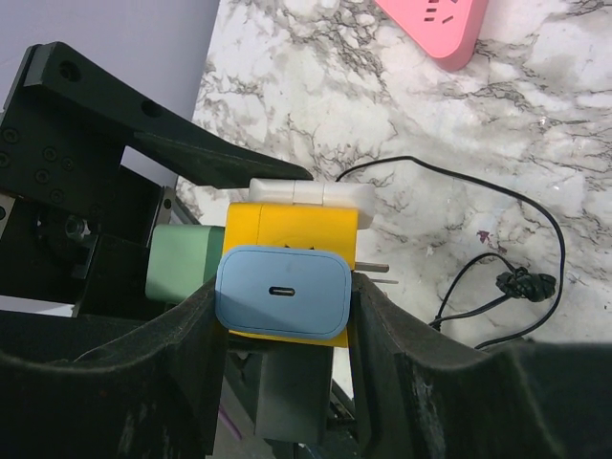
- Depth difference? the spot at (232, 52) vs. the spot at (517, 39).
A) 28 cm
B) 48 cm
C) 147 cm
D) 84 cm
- A)
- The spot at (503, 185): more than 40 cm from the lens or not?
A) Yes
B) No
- B)
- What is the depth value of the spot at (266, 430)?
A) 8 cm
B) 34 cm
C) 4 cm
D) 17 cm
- D)
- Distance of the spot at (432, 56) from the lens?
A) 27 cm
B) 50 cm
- A)
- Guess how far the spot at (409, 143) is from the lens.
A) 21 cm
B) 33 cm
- B)
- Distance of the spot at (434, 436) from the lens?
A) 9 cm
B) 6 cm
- B)
